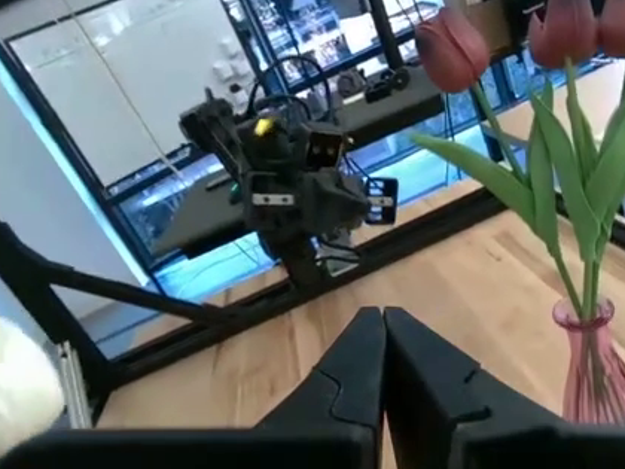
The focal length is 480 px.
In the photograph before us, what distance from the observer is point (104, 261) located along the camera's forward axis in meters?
3.170

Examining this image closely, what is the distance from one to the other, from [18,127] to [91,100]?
0.435 metres

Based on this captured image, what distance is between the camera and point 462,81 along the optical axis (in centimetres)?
27.9

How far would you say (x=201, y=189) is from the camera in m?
1.529

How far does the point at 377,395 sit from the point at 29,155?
11.010ft

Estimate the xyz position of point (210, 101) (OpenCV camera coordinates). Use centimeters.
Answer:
(-15.7, -20.5, 76.4)

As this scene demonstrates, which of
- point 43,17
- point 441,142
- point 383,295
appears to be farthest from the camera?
point 43,17

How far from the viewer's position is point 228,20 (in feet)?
10.147

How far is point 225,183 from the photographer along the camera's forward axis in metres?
1.454

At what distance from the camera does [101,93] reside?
2.961 m

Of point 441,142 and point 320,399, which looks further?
point 441,142

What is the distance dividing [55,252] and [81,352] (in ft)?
8.617

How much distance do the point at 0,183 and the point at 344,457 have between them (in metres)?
3.423

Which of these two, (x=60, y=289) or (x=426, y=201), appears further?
(x=426, y=201)

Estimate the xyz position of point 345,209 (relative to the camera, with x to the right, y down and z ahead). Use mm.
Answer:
(34, -25, 486)

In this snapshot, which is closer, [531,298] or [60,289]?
[531,298]

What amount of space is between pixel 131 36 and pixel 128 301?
2689mm

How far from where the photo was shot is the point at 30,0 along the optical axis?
2868 mm

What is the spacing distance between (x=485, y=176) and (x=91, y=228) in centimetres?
318.9

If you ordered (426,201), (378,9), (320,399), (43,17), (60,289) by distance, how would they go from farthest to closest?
(43,17), (378,9), (426,201), (60,289), (320,399)

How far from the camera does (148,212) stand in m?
3.221

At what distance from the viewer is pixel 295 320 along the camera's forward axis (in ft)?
2.360

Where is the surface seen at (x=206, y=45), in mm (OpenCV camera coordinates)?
(-660, -1179, 3084)
